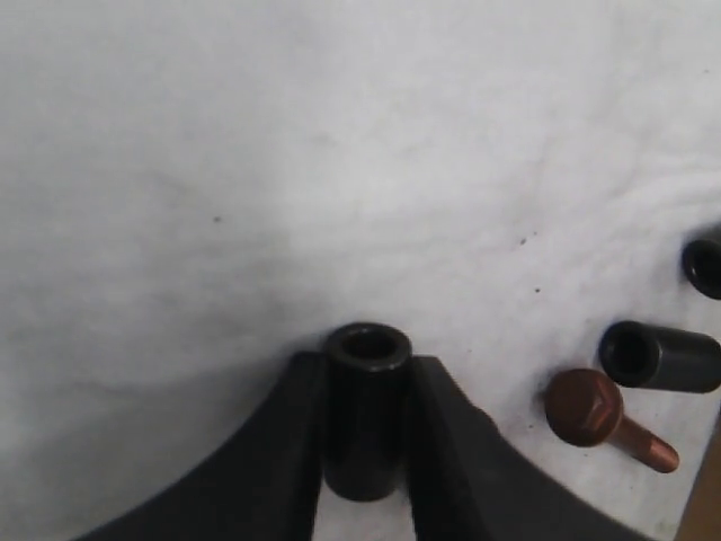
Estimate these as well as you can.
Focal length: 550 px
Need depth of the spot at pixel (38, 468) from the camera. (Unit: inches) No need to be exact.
~4 inches

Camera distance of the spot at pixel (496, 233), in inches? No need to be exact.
~5 inches

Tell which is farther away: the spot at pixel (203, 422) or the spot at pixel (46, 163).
The spot at pixel (203, 422)

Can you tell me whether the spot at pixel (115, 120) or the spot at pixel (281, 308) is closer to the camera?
The spot at pixel (115, 120)

